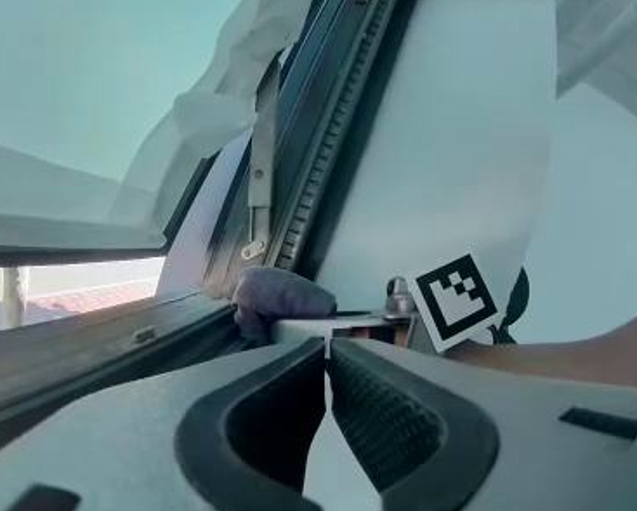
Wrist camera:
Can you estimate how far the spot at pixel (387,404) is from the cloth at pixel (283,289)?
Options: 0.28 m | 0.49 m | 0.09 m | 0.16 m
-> 0.16 m
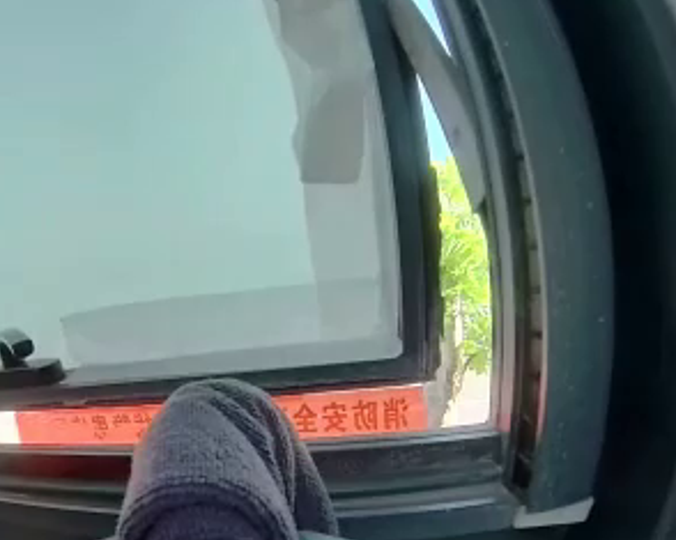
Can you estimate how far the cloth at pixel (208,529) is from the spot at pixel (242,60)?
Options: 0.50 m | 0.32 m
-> 0.32 m
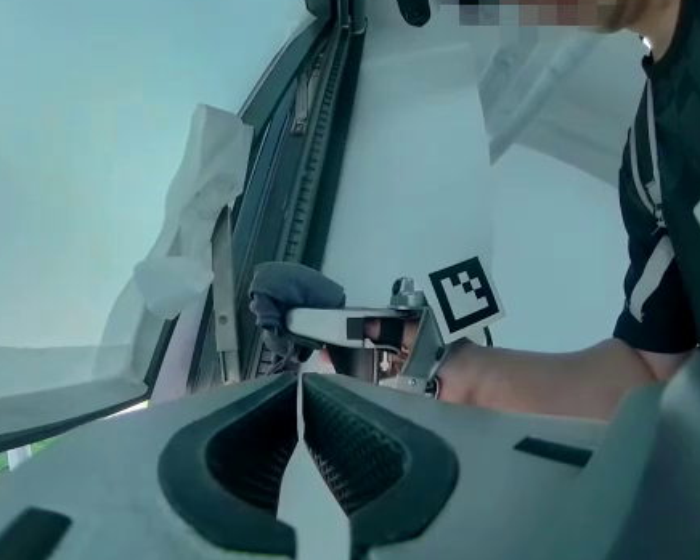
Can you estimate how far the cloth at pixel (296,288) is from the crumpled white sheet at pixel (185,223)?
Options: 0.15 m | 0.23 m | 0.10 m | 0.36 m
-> 0.15 m
